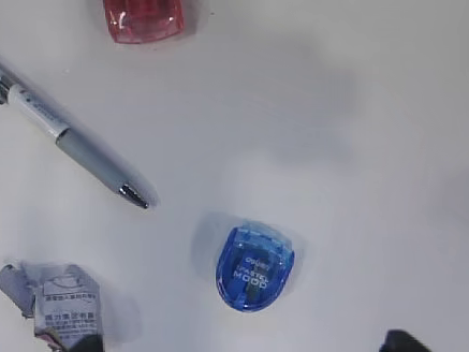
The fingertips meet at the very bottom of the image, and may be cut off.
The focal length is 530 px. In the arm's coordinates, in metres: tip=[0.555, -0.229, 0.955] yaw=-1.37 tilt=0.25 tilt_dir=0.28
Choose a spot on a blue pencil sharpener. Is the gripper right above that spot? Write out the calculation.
Blue pencil sharpener: at (255, 269)
Spot straight below the gripper: (239, 234)
Offset right in the picture ≈ 0.009 m
Offset up in the picture ≈ -0.017 m
Picture right, in the arm's axes = (cos(yaw), sin(yaw)) = (cos(-1.37), sin(-1.37)) = (0.199, -0.980)
Picture up, in the arm's axes = (-sin(yaw), cos(yaw)) = (0.980, 0.199)
Move = offset right × picture right + offset up × picture up = 0.009 × (0.199, -0.980) + (-0.017) × (0.980, 0.199) = (-0.015, -0.012) m
New position = tip + move = (0.555, -0.229) + (-0.015, -0.012) = (0.540, -0.241) m
Length of the move = √((-0.015)² + (-0.012)²) = 0.019 m
Lined up (within 0.02 m)? 0.019 < 0.02, so yes
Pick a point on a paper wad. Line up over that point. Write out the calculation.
Paper wad: at (61, 306)
Spot straight below the gripper: (239, 234)
Offset right in the picture ≈ -0.089 m
Offset up in the picture ≈ -0.034 m
Picture right, in the arm's axes = (cos(yaw), sin(yaw)) = (cos(-1.37), sin(-1.37)) = (0.199, -0.980)
Picture up, in the arm's axes = (-sin(yaw), cos(yaw)) = (0.980, 0.199)
Move = offset right × picture right + offset up × picture up = -0.089 × (0.199, -0.980) + (-0.034) × (0.980, 0.199) = (-0.051, 0.080) m
New position = tip + move = (0.555, -0.229) + (-0.051, 0.080) = (0.504, -0.149) m
Length of the move = √((-0.051)² + 0.080²) = 0.095 m
Lined up before moving (within 0.02 m)? 0.095 ≥ 0.02, so no
